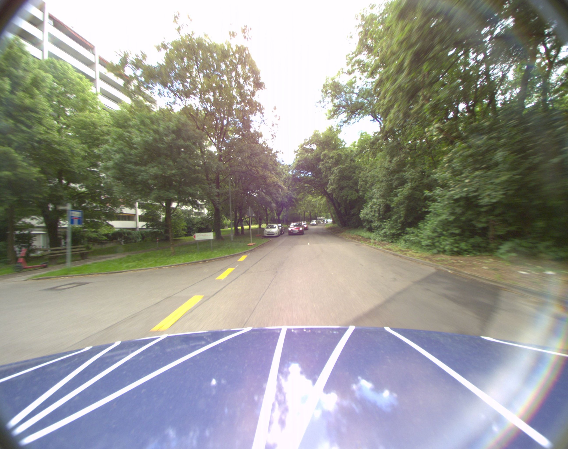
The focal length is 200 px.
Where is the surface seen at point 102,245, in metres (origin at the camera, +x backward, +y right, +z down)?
(-24.13, -22.12, 2.23)

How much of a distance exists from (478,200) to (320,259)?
6.10 meters

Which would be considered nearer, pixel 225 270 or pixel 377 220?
pixel 225 270

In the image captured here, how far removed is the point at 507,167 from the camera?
18.5 feet

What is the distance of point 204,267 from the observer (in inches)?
349

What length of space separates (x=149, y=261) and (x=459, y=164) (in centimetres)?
1426

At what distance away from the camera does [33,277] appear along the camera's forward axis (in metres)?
8.34

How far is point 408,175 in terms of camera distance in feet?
35.8

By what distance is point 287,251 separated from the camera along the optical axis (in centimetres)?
1269

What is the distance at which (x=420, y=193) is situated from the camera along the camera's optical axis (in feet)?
35.9

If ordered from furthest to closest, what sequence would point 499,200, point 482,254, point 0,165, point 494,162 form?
point 0,165
point 482,254
point 494,162
point 499,200

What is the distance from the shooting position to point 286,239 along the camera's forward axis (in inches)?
807

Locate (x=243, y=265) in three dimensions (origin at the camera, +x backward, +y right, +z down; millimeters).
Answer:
(-8668, -1821, 1687)

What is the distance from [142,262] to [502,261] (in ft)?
46.4

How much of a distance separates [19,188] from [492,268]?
67.2 ft

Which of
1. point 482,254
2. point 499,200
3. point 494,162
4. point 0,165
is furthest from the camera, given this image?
point 0,165

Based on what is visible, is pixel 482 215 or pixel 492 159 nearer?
pixel 492 159

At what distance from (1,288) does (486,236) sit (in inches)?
690

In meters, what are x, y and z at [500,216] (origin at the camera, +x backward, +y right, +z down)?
(-6.36, 6.88, -0.33)

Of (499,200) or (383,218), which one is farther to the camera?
(383,218)

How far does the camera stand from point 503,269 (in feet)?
19.1

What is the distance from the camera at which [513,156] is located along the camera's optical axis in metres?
6.13

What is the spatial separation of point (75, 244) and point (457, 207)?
32555 millimetres
